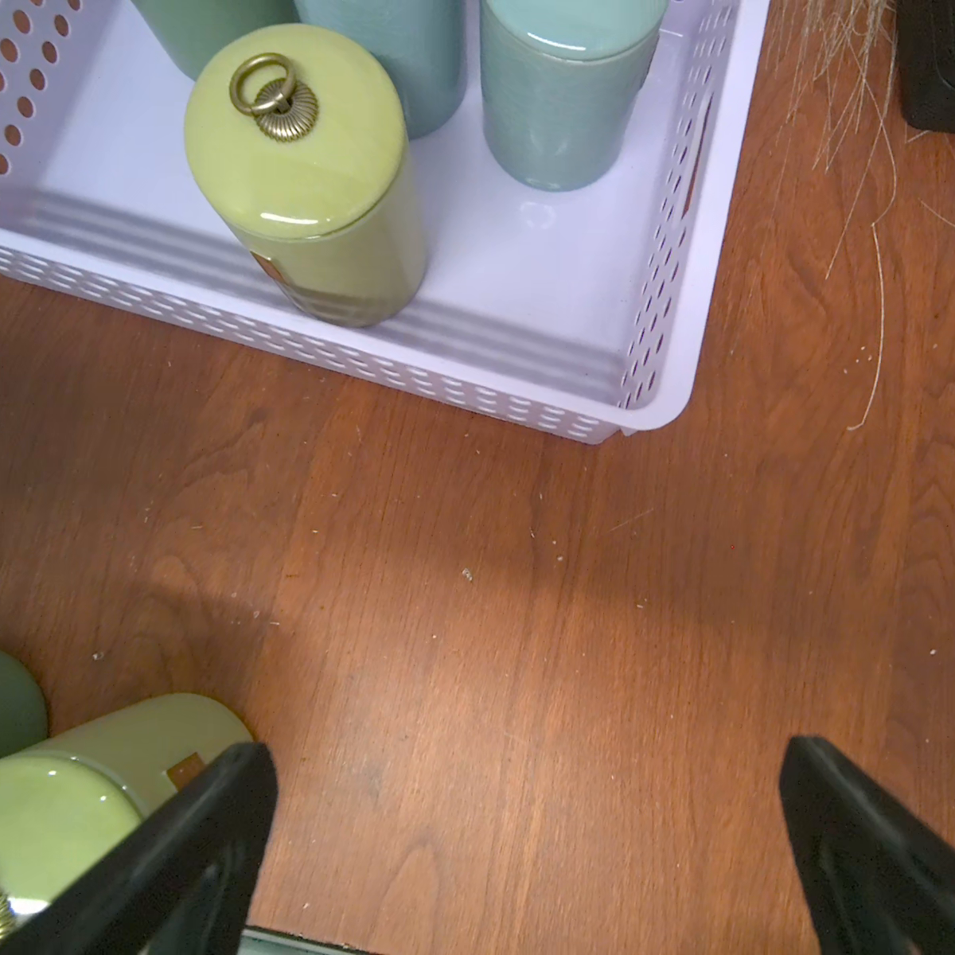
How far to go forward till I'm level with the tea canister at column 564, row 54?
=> Approx. 195 millimeters
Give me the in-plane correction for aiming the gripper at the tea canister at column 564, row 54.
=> Right by 11 millimeters, up by 130 millimeters
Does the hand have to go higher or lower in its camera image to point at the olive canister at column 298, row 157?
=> Up
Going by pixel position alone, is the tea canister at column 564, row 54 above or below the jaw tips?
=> Above
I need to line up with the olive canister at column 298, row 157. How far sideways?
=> Left by 82 millimeters
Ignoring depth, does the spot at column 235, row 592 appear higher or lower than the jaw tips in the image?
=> Higher
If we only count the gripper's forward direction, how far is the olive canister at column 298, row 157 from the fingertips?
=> Approx. 148 millimeters
